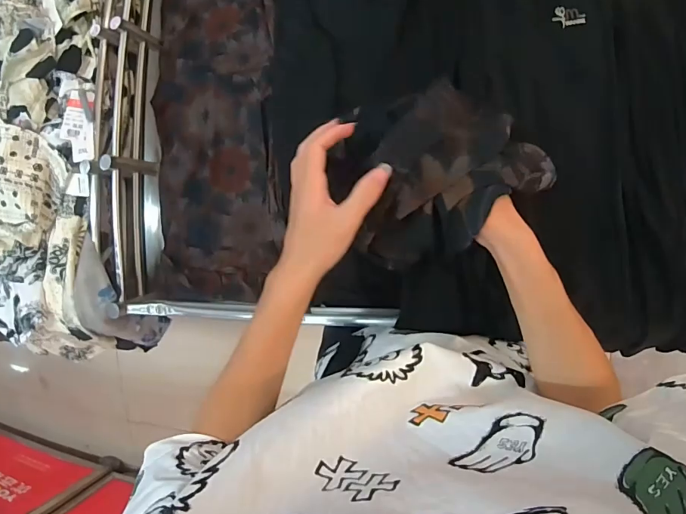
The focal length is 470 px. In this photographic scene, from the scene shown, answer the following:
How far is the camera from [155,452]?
385mm

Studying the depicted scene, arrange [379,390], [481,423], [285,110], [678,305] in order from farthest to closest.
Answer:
1. [285,110]
2. [678,305]
3. [379,390]
4. [481,423]

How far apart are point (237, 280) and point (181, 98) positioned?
337mm

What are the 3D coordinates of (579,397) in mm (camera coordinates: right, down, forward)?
(221, 136, 382)

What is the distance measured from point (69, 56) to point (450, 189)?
2.274ft

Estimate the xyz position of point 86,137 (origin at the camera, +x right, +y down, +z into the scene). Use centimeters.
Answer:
(-42.6, -19.1, 66.7)

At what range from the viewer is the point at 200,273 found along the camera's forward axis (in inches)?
29.63

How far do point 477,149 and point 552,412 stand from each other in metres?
0.243

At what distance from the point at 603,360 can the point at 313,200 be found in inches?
12.72

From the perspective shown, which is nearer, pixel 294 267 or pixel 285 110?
pixel 294 267

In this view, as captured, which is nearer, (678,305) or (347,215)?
(347,215)

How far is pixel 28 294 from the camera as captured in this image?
662mm

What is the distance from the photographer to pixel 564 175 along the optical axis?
0.599m

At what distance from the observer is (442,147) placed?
0.398 meters

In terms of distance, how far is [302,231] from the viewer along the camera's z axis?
1.392 ft

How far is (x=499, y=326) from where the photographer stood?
0.571m

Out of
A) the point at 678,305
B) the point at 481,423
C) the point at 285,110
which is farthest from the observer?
the point at 285,110

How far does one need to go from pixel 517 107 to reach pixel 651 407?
1.495 ft

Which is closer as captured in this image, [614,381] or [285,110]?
[614,381]

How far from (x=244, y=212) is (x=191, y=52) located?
0.305 m

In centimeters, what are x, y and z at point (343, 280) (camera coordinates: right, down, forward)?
(0.0, 3.6, 69.2)

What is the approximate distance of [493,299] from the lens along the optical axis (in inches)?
22.69

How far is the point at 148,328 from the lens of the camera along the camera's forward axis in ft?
2.510
